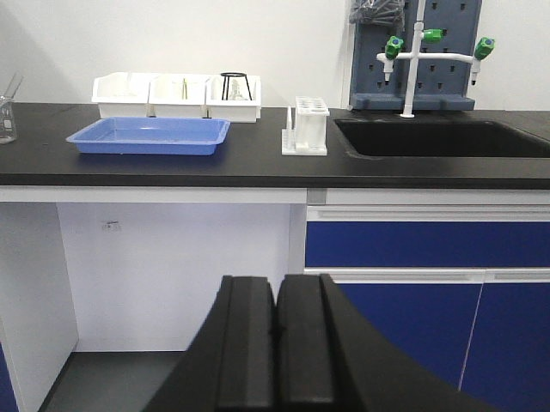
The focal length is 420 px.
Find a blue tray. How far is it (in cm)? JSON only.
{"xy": [157, 128], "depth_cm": 110.5}
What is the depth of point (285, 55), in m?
1.428
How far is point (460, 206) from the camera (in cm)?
85.2
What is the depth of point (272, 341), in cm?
8.8
